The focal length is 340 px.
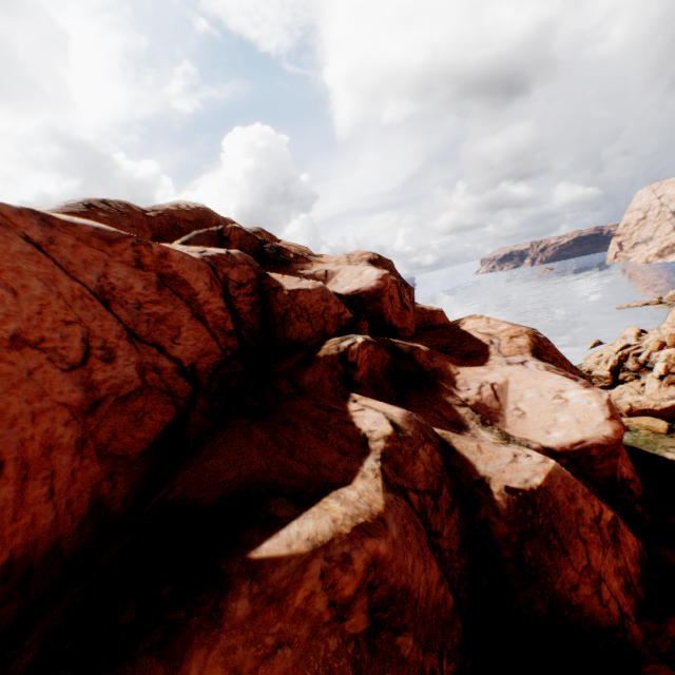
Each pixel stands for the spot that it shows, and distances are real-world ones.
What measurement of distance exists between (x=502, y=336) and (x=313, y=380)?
1456 cm

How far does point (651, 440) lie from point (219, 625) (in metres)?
38.2

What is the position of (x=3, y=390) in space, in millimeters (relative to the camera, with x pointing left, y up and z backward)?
(8847, -1412, -8945)

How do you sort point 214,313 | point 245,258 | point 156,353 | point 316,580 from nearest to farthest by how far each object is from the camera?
point 316,580
point 156,353
point 214,313
point 245,258

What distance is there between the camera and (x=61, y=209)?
883 inches

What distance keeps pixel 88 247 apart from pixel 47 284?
345 cm

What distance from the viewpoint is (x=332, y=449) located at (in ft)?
39.4

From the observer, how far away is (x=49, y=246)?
41.7 ft

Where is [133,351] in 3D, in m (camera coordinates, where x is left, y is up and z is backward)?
(8.50, -0.59, -14.06)

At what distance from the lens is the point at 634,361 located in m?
41.2

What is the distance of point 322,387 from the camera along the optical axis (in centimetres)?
1669

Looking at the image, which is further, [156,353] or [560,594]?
[156,353]

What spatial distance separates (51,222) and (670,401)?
49188mm

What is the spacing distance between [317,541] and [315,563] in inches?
16.8

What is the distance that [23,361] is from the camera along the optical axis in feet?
32.4

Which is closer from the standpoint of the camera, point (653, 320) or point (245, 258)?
point (245, 258)

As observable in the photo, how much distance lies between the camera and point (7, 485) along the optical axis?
25.9 ft

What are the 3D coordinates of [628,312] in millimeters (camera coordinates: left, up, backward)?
(-61880, 5278, -71875)

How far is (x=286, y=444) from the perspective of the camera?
12.2 metres

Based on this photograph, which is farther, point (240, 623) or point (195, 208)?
point (195, 208)

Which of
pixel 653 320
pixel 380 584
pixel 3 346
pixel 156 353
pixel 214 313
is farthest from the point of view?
pixel 653 320

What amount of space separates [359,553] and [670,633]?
43.2 ft

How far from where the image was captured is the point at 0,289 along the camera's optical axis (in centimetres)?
1009
